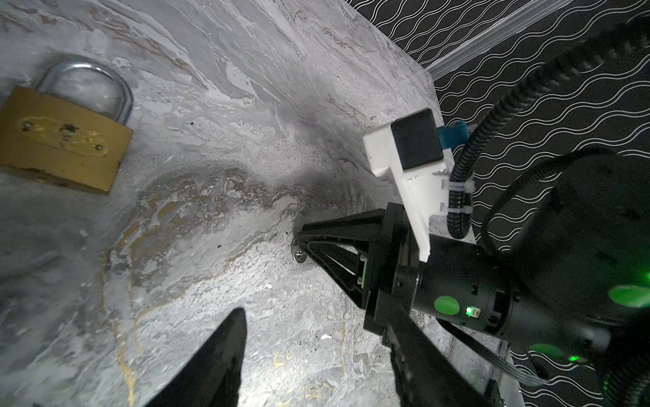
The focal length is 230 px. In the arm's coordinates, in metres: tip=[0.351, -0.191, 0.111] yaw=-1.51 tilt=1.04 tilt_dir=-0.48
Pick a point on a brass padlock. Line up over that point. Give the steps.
Brass padlock: pixel (64, 144)
Spot straight below the gripper: (223, 306)
Offset right in the picture ~ -0.100 m
Offset up in the picture ~ 0.077 m
Picture right, in the arm's axes = (cos(yaw), sin(yaw)) = (cos(-1.51), sin(-1.51)) = (0.061, -0.998)
Picture up, in the arm's axes = (-sin(yaw), cos(yaw)) = (0.998, 0.061)
Move = offset right * picture right + offset up * picture up = -0.100 * (0.061, -0.998) + 0.077 * (0.998, 0.061) = (0.071, 0.104) m
Target = tip + move = (0.351, -0.191) + (0.071, 0.104) = (0.422, -0.087) m
Distance to move = sqrt(0.071**2 + 0.104**2) = 0.126 m
Lined up already (within 0.02 m)? 0.126 >= 0.02, so no
